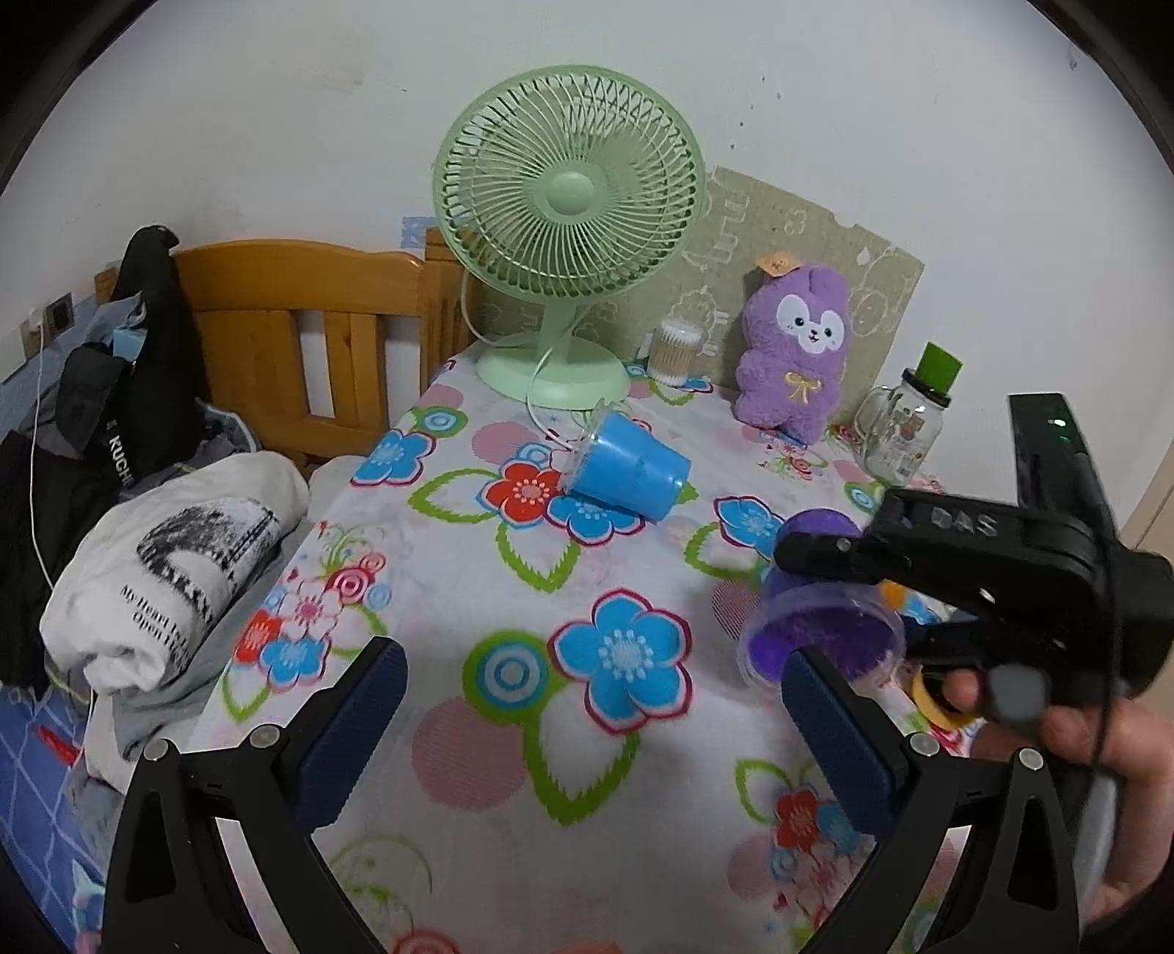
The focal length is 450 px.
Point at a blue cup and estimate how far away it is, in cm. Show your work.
Pixel: (628, 470)
Edge pixels: (587, 449), (678, 495)
Apparent size = √((678 − 587)² + (495 − 449)²) = 102 px
True size ≈ 7.1 cm
Depth = focal length × true size / apparent size = 450 × 7.1 / 102 = 31.3 cm
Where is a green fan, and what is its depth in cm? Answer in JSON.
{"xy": [566, 221], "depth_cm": 28.8}
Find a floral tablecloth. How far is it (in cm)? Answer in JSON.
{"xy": [514, 588], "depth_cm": 27.2}
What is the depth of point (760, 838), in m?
0.175
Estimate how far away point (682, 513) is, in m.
0.359
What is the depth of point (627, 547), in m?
0.318
